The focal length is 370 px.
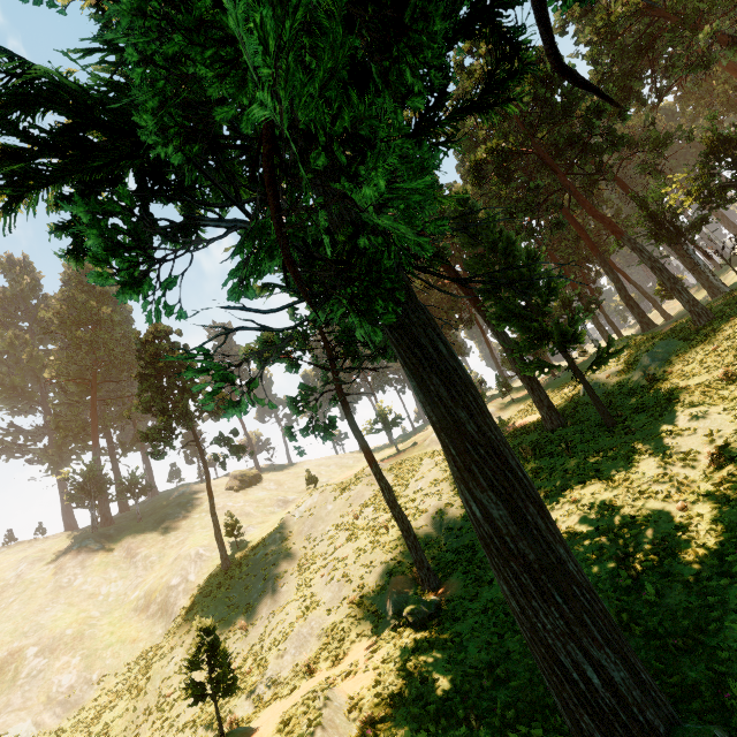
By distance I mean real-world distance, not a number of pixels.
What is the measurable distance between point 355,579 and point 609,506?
13.6 metres

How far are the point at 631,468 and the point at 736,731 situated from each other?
31.2ft

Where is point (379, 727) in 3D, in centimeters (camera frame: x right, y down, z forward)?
(31, 1024, 1052)

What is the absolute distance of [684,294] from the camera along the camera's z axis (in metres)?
23.0

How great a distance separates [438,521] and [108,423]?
215 feet

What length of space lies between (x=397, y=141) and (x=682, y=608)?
43.5 feet

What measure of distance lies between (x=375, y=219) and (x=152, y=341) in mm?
40093

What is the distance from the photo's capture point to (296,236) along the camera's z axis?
3.78 m

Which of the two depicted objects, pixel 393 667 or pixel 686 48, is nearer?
pixel 393 667

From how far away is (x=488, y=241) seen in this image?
69.1 feet

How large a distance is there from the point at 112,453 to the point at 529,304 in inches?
2798

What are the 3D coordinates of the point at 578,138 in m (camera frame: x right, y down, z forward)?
(16.12, -17.62, 28.27)

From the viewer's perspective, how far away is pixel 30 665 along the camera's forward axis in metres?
28.4

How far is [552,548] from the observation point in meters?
7.59

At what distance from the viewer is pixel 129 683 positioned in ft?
81.4

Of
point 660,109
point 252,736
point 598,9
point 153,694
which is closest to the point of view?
point 252,736

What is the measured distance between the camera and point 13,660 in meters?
29.1

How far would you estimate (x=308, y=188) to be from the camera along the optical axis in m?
2.11

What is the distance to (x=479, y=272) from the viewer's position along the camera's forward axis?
21969 mm

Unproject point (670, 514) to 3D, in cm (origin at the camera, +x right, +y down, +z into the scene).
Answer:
(1010, 487, 1231)

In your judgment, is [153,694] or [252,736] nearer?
[252,736]

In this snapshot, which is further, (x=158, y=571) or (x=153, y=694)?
(x=158, y=571)

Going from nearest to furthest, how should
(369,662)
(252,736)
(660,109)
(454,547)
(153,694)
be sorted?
1. (252,736)
2. (369,662)
3. (454,547)
4. (153,694)
5. (660,109)
